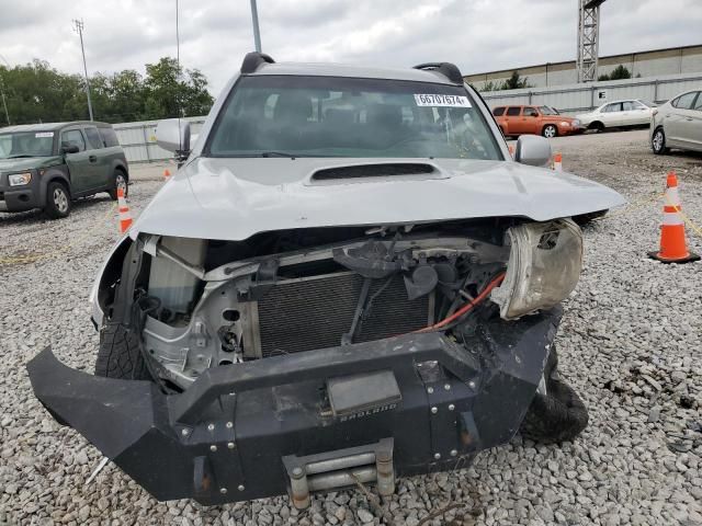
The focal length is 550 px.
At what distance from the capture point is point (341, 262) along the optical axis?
1953 mm

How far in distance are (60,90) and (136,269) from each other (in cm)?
7585

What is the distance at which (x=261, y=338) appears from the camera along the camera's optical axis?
2.06m

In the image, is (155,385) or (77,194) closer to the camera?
(155,385)

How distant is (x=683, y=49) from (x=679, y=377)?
2189 inches

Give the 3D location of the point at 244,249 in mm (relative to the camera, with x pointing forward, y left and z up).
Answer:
(2133, 417, 54)

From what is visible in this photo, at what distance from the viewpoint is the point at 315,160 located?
2.81 metres

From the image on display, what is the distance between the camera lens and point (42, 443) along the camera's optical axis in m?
2.88

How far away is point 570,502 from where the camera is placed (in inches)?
88.9

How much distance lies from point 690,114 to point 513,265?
12024 mm

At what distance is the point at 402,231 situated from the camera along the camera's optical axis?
210cm

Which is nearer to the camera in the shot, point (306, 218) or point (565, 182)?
point (306, 218)

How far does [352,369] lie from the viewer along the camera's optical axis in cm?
162

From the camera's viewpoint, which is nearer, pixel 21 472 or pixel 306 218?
pixel 306 218

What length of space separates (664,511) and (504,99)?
98.7ft

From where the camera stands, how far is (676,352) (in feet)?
11.3

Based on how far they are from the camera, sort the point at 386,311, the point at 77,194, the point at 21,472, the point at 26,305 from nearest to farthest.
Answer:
the point at 386,311 < the point at 21,472 < the point at 26,305 < the point at 77,194

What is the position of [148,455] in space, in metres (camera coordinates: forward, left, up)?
(1.63, 0.60, -0.57)

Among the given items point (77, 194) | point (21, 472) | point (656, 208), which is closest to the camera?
point (21, 472)

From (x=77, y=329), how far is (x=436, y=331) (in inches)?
140

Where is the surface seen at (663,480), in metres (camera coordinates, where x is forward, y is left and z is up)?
(2.35, -1.34, -0.93)

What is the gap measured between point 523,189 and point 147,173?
67.0 feet

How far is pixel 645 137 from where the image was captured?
1912 cm
